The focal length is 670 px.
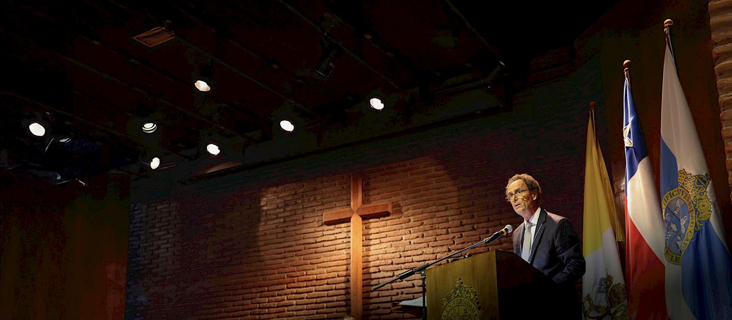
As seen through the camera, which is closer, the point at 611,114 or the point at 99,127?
the point at 611,114

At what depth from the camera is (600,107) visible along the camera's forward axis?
6.17 metres

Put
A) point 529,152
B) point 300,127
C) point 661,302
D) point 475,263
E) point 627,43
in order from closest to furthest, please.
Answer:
point 475,263 → point 661,302 → point 627,43 → point 529,152 → point 300,127

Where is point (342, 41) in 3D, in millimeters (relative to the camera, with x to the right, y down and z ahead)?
(-219, -1121, 6355)

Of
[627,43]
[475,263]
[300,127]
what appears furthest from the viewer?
[300,127]

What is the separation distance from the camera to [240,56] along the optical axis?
7.11m

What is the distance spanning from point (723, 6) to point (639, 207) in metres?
1.69

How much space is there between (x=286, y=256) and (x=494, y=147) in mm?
2888

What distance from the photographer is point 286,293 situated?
26.3 feet

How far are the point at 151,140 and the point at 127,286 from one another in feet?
8.66

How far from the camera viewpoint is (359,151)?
8.07m

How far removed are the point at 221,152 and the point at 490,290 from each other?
19.8 feet

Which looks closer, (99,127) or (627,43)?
(627,43)

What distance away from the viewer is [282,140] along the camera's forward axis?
8633 mm

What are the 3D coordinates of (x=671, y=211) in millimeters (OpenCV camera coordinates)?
(1913, 320, 4199)

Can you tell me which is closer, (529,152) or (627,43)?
(627,43)

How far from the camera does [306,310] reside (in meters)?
7.79

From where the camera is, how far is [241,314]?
8258mm

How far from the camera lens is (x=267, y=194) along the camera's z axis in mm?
8633

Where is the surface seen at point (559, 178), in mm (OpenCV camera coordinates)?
(1878, 175, 6504)

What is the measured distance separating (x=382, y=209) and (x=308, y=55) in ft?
6.18

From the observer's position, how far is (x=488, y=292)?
351 cm

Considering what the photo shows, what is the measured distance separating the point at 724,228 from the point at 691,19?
1469 millimetres
